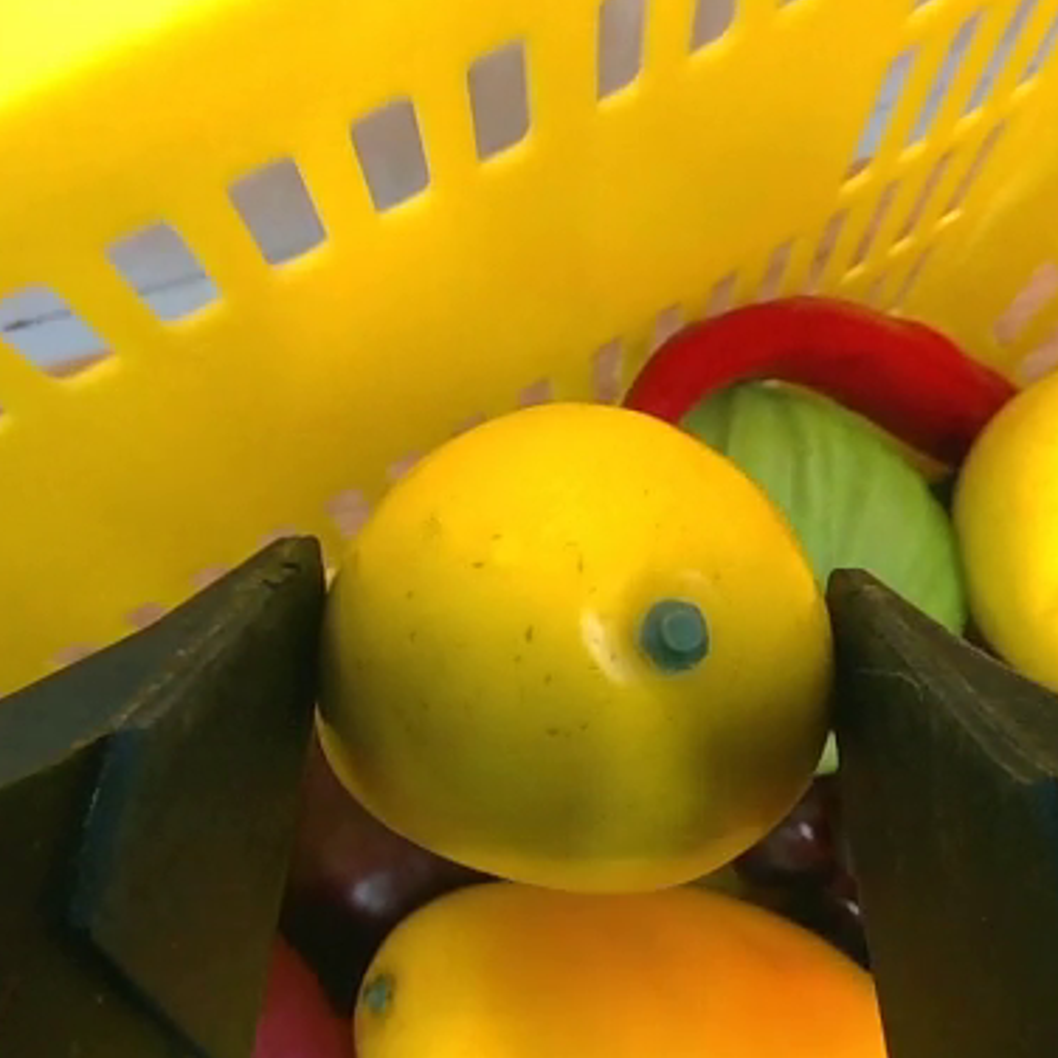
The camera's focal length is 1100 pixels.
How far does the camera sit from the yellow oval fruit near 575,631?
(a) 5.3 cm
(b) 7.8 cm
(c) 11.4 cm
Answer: c
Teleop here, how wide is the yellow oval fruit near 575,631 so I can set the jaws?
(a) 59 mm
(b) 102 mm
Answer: a
